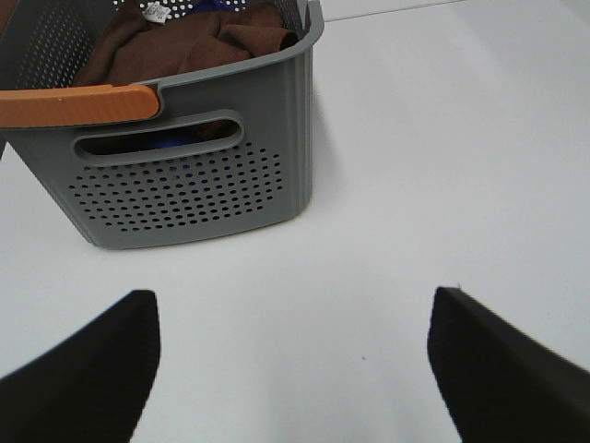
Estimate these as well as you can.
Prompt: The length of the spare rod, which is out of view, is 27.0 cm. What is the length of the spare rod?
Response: 27.0 cm

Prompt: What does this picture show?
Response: A grey plastic basket with an orange handle, holding brown and blue fabric, sits on a white surface with two dark gripper fingers in the foreground.

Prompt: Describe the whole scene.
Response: A grey perforated basket containing dark brown and blue fabric stands at the upper left of a plain white surface. Two dark gripper fingers reach in from the lower left and lower right. The rest of the surface is mostly empty.

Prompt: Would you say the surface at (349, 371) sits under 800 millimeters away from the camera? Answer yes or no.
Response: Yes.

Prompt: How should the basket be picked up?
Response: Lift it by its handles.

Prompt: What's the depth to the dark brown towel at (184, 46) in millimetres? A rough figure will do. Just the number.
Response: 423

